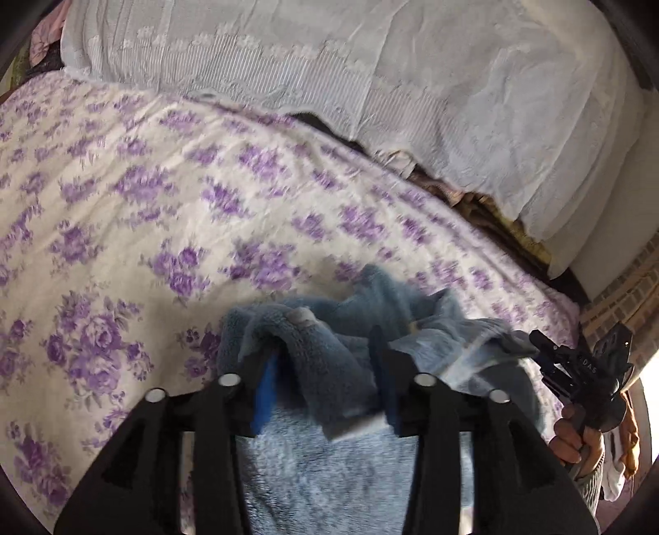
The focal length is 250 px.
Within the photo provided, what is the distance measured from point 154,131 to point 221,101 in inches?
8.33

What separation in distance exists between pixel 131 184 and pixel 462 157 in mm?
588

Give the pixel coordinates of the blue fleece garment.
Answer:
(330, 371)

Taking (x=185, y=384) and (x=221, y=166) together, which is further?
(x=221, y=166)

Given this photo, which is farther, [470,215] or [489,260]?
[470,215]

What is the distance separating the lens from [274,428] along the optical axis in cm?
11.4

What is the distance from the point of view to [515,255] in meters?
0.595

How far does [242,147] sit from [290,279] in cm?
20.6

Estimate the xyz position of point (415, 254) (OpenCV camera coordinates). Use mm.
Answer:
(134, -24, 363)

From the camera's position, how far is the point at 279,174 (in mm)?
318

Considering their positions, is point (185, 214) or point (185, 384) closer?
point (185, 384)

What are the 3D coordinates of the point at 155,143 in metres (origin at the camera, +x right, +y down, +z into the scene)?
(-0.217, -0.161, 0.238)

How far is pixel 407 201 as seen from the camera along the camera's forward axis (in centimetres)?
40.7

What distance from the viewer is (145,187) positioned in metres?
0.195

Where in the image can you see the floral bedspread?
(124, 206)

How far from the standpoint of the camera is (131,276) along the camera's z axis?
0.140 meters

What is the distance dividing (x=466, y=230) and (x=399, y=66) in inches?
14.15

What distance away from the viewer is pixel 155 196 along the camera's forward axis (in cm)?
19.5

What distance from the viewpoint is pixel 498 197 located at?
488 millimetres
